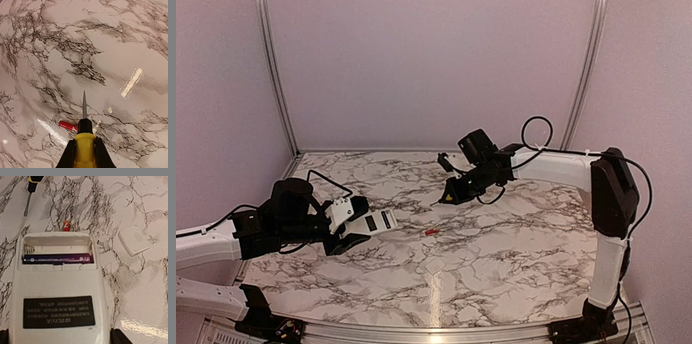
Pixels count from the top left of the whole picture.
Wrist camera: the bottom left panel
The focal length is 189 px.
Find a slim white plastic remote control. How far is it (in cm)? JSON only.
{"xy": [58, 327], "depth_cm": 8.7}
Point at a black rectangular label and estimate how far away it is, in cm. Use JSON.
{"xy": [59, 311], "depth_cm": 9.3}
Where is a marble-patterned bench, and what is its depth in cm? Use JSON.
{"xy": [167, 182], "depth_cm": 31.5}
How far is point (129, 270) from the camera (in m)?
0.262
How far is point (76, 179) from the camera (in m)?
0.407
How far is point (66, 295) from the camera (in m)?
0.099
